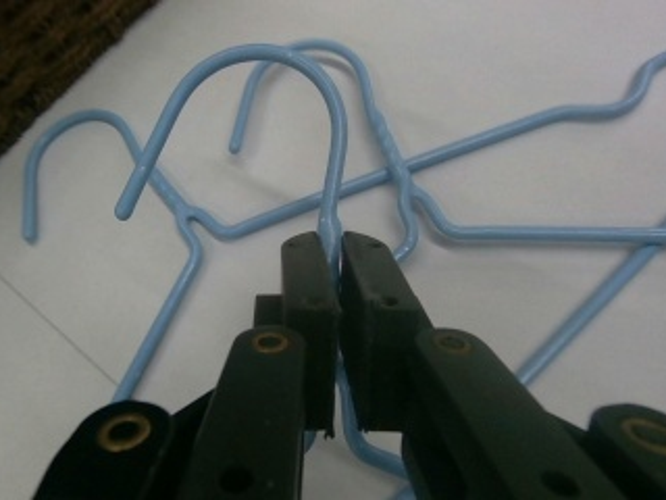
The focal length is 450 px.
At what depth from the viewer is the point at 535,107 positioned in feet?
0.56

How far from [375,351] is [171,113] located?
9.7 centimetres

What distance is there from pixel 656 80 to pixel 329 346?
16.8 centimetres

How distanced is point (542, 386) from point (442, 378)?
0.292ft

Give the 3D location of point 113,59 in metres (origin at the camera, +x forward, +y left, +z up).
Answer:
(0.200, 0.102, 0.089)

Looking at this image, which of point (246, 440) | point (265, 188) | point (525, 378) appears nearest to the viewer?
point (246, 440)

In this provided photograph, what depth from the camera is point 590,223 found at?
0.15m

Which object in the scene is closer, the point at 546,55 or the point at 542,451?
the point at 542,451

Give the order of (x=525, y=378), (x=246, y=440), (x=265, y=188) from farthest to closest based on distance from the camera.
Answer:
1. (x=265, y=188)
2. (x=525, y=378)
3. (x=246, y=440)

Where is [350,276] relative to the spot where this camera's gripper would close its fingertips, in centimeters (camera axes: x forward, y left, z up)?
(-2.3, -0.6, 0.1)

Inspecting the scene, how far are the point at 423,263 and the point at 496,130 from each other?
5.7 centimetres

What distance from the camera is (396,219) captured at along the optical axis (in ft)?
0.53

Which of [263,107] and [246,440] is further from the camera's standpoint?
[263,107]

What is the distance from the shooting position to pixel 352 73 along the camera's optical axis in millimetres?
186

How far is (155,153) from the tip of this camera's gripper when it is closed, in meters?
0.06

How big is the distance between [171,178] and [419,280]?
0.10m

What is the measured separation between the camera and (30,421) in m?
0.14

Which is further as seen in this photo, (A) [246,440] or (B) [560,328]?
(B) [560,328]

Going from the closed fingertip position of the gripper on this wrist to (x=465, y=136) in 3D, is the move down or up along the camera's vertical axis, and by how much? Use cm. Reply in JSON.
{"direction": "up", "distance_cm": 4.8}

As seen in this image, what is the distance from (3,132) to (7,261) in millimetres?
58

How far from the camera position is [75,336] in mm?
154

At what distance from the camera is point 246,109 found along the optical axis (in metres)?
0.18

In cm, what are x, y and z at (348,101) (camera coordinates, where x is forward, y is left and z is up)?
(18.1, -0.6, 5.9)

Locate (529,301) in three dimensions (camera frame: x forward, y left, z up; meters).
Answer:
(0.147, -0.061, -0.016)

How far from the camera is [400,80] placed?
7.15 inches

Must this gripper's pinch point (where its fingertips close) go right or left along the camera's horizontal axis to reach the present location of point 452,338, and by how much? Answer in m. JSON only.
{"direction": "right", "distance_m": 0.021}

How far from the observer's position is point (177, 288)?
0.509 feet
